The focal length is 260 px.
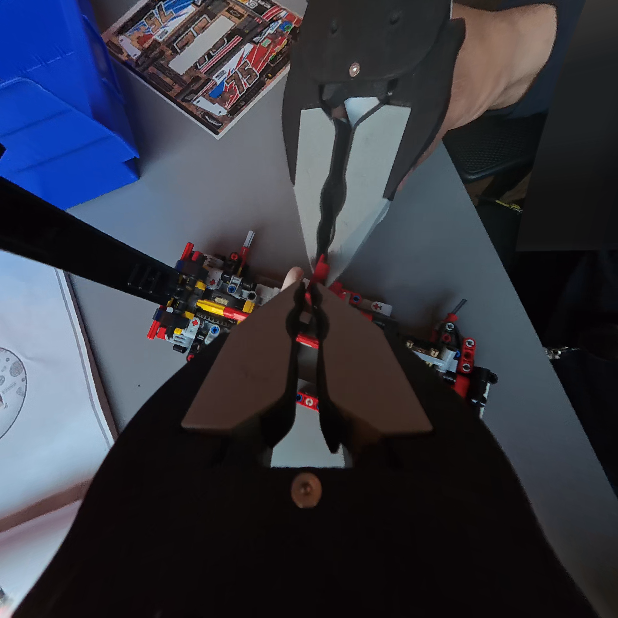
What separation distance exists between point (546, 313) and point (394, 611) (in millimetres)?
295

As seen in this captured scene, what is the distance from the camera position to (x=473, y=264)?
209 mm

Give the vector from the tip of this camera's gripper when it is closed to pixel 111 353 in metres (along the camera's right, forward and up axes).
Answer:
(-0.165, 0.065, -0.052)

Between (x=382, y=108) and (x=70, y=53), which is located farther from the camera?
(x=70, y=53)

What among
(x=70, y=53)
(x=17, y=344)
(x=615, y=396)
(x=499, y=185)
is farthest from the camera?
(x=499, y=185)

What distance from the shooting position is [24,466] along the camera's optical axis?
7.85 inches

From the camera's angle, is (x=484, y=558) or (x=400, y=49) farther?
(x=400, y=49)

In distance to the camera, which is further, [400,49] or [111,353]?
[111,353]

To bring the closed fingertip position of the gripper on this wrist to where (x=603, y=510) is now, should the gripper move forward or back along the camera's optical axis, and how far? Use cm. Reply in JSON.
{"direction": "forward", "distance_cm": 1.9}

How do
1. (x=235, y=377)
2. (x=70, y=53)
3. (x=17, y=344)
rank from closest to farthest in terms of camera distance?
1. (x=235, y=377)
2. (x=17, y=344)
3. (x=70, y=53)

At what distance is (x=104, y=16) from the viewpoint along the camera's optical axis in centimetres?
29.3

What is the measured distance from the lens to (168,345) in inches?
8.49

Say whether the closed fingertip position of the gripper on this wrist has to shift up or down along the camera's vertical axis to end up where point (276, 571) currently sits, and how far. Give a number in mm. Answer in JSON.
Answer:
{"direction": "down", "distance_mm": 56}

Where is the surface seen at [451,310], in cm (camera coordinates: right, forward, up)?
(11.2, 20.4, -0.1)

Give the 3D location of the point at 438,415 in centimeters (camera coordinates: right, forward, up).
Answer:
(3.4, 6.8, -2.8)

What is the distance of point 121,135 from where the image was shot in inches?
8.14

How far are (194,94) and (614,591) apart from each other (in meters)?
0.510

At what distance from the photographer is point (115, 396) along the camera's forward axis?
8.29 inches

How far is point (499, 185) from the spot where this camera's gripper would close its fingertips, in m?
0.436

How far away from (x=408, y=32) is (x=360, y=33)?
0.023 metres

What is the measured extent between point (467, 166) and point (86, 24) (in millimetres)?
373

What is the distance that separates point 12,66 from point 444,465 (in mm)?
501

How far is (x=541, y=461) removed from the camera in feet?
0.588

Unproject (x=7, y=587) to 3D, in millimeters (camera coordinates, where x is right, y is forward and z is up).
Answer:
(-174, 150, -161)

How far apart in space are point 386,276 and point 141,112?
0.295m

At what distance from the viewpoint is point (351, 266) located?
0.711 feet

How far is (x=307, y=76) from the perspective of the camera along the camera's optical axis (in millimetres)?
143
